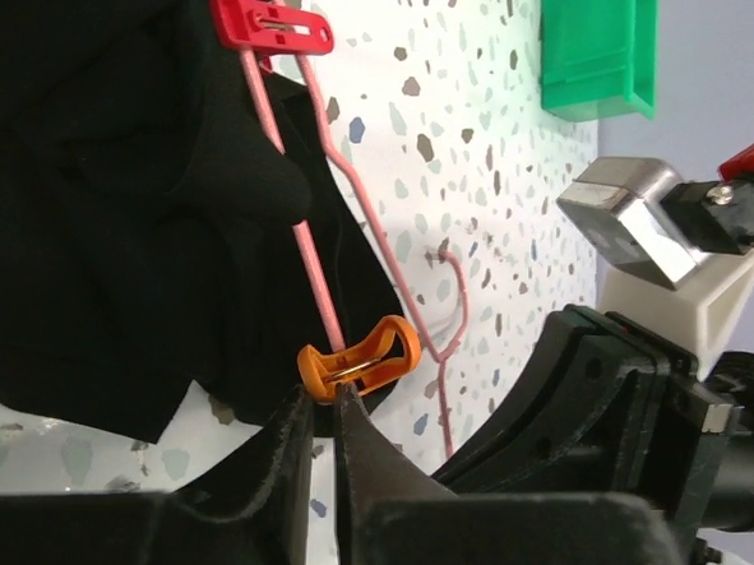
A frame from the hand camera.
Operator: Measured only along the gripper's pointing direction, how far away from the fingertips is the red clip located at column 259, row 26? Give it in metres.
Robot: around 0.075 metres
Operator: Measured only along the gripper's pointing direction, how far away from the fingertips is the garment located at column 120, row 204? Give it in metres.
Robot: around 0.044 metres
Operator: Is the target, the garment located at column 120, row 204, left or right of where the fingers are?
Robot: left
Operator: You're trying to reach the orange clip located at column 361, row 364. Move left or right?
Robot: right
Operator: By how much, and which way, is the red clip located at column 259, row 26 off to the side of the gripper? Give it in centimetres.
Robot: 1.8 centimetres left
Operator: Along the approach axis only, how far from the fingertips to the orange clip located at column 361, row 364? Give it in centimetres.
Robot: around 0.8 centimetres
